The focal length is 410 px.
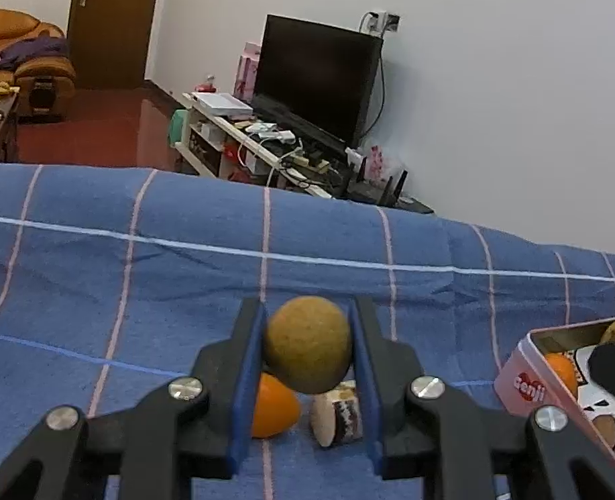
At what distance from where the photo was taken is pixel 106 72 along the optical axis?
3512mm

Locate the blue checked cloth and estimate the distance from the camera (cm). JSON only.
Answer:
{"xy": [103, 284], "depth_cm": 24.6}

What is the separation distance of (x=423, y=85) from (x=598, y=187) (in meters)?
0.74

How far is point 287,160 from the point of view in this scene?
151.5 cm

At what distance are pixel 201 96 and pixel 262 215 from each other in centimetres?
198.9

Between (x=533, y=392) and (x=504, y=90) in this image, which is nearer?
(x=533, y=392)

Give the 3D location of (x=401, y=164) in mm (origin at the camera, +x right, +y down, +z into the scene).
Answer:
(349, -312, 1476)

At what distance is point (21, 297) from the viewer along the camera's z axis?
0.736 feet

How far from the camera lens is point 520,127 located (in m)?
1.13

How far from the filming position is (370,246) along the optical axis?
11.58 inches

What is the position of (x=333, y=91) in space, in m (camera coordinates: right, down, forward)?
(0.106, -0.632, 1.562)

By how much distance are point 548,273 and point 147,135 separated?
2.95 meters

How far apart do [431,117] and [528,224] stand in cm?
52.7

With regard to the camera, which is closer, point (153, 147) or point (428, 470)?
point (428, 470)

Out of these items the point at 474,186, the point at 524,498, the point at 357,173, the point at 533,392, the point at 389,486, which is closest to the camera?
the point at 524,498

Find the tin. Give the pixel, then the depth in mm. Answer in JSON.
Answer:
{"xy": [520, 378], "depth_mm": 238}

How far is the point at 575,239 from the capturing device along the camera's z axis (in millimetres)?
1047

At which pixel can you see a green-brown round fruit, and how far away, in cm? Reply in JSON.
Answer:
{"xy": [307, 345], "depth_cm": 10.5}

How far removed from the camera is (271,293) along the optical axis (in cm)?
26.7

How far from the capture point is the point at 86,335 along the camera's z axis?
22.0 cm
